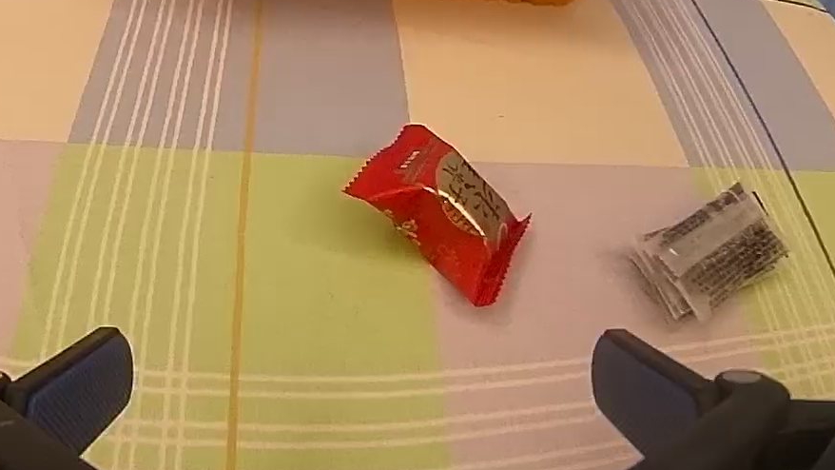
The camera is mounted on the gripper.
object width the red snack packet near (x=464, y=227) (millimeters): 34
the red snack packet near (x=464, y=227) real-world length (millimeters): 64
